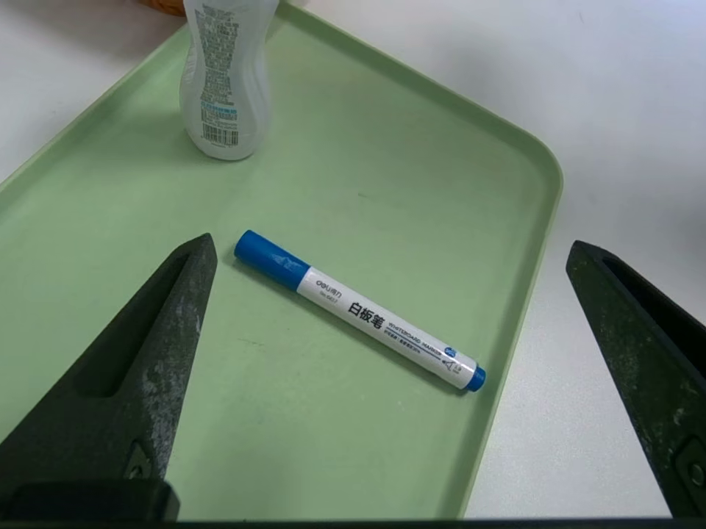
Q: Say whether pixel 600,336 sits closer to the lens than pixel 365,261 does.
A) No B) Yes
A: B) Yes
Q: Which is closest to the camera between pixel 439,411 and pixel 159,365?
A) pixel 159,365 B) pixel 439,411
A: A) pixel 159,365
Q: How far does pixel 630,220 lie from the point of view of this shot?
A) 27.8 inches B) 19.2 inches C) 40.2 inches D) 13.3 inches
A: D) 13.3 inches
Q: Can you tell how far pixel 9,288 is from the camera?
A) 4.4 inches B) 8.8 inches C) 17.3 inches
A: B) 8.8 inches
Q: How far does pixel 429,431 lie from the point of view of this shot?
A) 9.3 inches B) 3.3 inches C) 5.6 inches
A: A) 9.3 inches
